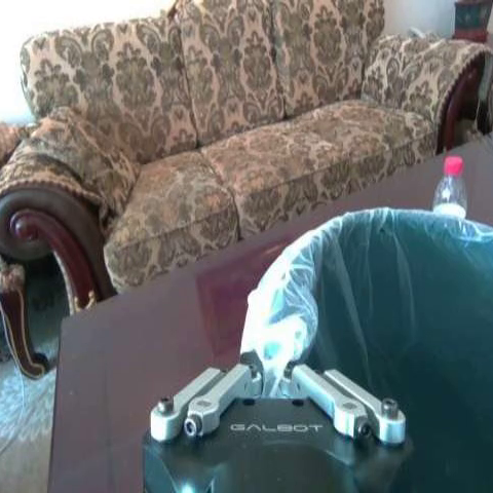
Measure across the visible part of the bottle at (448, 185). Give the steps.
True size ≈ 5.4 cm
Endpoints: (438, 183), (464, 188)
Apparent size = √((464 − 438)² + (188 − 183)²) = 26 px
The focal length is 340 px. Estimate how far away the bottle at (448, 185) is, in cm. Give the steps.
Distance from the camera = focal length × true size ÷ apparent size = 340 × 5.4 ÷ 26 = 70.6 cm
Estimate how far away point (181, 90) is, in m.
1.756
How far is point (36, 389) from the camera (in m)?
1.408
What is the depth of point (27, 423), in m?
1.317
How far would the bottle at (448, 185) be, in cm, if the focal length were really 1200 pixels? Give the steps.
Distance from the camera = focal length × true size ÷ apparent size = 1200 × 5.4 ÷ 26 = 249.2 cm
